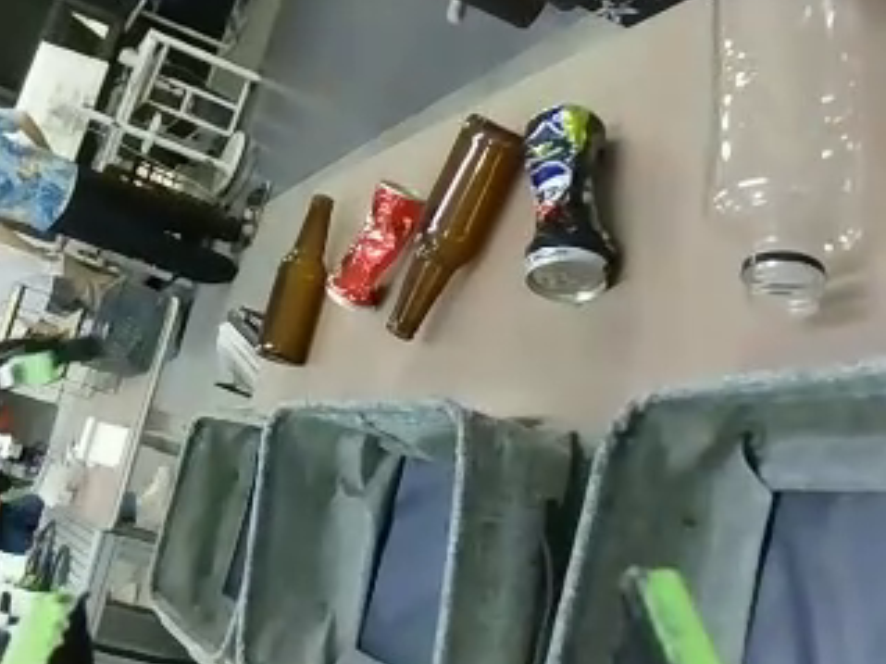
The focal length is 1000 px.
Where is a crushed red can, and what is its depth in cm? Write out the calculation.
Pixel: (356, 281)
Edge pixels: (346, 303), (405, 189)
Span in the image = sqrt((405 - 346)^2 + (303 - 189)^2) = 128 px
Actual span: about 12.2 cm
Distance from the camera = focal length * actual span / span in the image = 1000 * 12.2 / 128 = 95.3 cm
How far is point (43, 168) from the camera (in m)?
4.02
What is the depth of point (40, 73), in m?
5.07
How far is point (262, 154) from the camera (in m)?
4.82
